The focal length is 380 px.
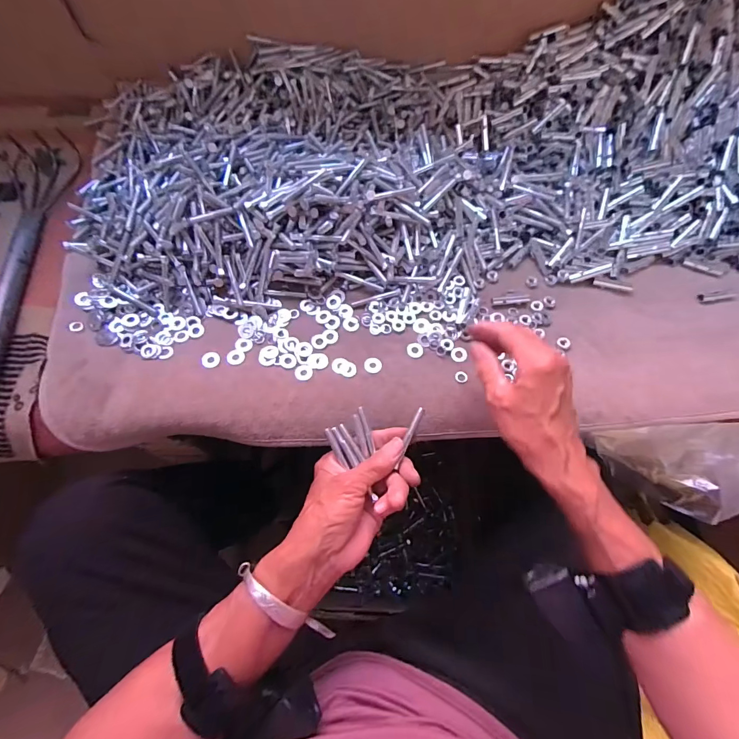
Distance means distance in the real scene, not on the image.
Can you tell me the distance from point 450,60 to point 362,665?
2.328 ft

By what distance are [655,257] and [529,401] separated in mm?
310

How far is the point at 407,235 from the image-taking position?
1.366 feet

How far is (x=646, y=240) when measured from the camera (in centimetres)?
43.6

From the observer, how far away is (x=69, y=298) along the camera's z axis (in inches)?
16.08

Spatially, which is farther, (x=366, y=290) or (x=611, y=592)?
(x=366, y=290)

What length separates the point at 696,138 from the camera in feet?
1.421

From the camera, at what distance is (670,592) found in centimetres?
23.6

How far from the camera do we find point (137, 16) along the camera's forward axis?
1.533ft

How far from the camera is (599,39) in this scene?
448 millimetres

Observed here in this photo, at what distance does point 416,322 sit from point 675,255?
0.317 metres

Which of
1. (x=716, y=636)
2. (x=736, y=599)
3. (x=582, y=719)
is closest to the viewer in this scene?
(x=716, y=636)

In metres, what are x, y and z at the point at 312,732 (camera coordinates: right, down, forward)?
(-0.040, 0.257, 0.269)

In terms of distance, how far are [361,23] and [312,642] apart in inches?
28.91

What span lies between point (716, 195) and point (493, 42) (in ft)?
1.096

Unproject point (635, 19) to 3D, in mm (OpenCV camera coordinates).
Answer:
(310, -409, 432)

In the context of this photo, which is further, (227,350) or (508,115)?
(508,115)

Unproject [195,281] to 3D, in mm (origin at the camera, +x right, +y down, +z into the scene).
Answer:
(-189, -96, 408)

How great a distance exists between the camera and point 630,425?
0.379 m

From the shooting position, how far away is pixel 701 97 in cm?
43.0

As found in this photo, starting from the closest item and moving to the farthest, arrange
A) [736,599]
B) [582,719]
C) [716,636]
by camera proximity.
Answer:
1. [716,636]
2. [582,719]
3. [736,599]

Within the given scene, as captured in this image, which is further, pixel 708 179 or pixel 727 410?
pixel 708 179

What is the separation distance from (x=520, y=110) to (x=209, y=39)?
41.6cm
